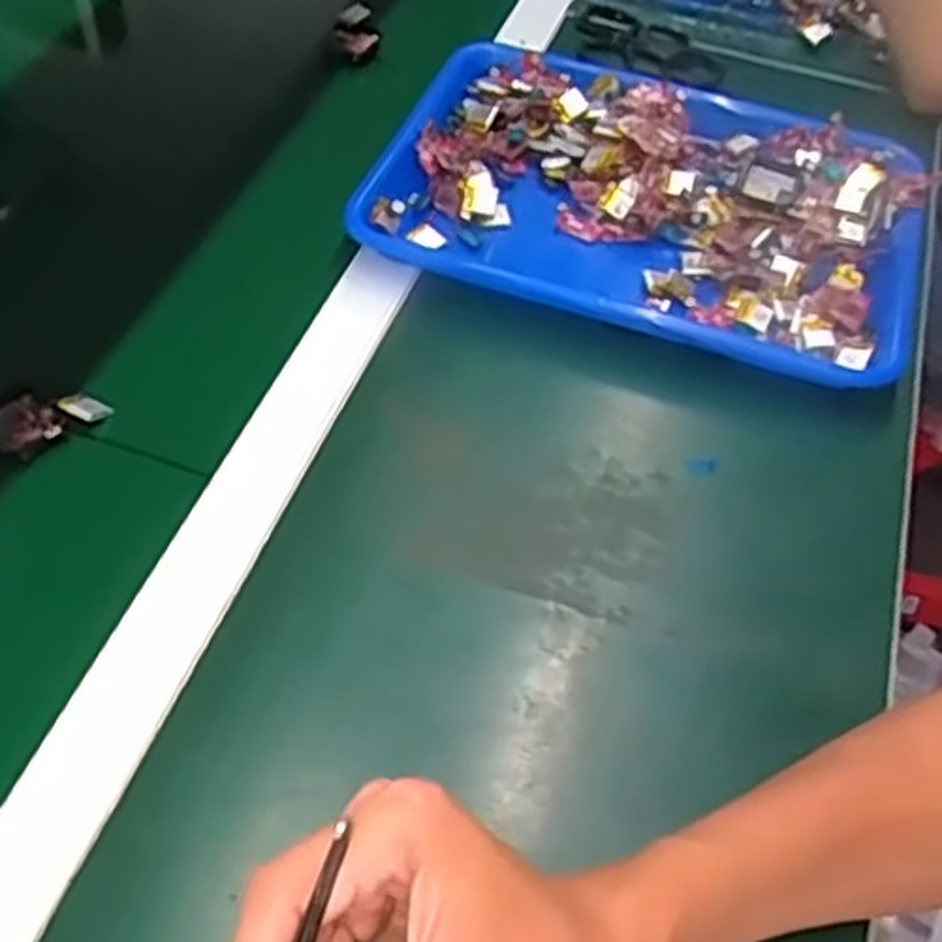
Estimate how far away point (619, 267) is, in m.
0.680
